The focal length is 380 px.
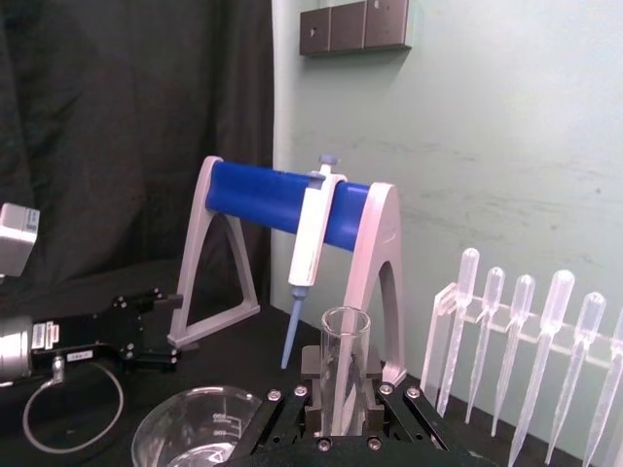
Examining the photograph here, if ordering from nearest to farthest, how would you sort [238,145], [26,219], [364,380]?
[364,380]
[26,219]
[238,145]

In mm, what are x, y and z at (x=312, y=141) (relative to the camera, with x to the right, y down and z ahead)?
(6, -230, 950)

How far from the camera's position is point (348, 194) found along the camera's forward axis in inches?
15.85

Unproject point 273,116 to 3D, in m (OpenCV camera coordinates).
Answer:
(-0.096, -0.301, 0.977)

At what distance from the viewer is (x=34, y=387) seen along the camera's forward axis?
1.543ft

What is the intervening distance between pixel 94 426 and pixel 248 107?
2.420 feet

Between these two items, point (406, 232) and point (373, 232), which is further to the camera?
point (406, 232)

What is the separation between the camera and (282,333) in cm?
63.1

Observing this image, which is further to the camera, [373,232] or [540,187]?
[540,187]

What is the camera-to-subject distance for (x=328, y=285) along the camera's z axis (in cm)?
102.9

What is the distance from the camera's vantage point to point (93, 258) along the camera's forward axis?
0.792m

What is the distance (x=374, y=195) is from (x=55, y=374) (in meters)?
0.341

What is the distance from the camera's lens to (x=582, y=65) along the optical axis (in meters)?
0.578

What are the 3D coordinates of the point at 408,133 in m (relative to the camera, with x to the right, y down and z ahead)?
(0.200, -0.206, 0.782)

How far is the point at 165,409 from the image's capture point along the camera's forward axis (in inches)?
11.63

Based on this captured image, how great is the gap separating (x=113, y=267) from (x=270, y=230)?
0.427m

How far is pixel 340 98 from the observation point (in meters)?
0.870

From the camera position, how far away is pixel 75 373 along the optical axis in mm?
499

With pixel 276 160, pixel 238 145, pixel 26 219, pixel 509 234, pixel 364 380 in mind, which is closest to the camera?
pixel 364 380

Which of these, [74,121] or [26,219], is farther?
[74,121]

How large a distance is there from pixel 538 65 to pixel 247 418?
2.192 feet

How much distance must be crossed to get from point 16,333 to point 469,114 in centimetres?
73.0

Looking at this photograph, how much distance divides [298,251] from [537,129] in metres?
0.494
